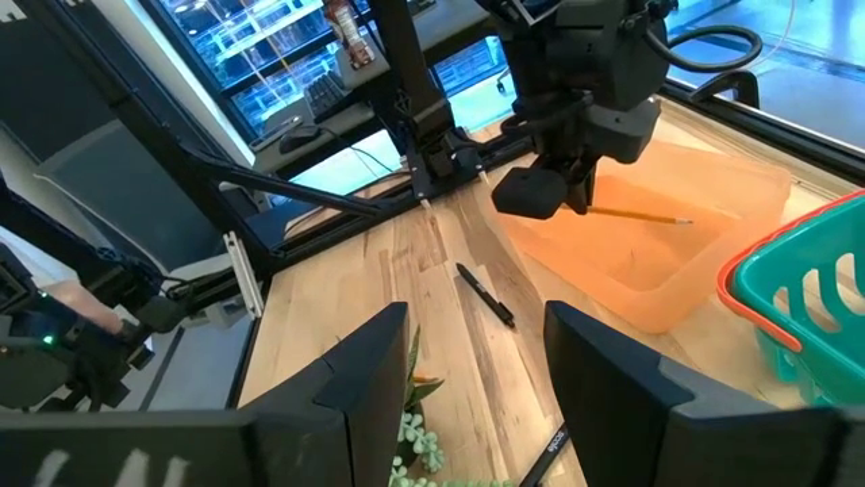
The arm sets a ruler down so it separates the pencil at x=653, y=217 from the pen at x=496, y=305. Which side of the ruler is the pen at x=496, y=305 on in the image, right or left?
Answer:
Left
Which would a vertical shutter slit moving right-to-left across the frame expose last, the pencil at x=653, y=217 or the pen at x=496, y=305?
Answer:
The pen
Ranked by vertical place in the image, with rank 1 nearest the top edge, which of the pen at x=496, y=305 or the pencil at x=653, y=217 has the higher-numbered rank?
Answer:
The pen
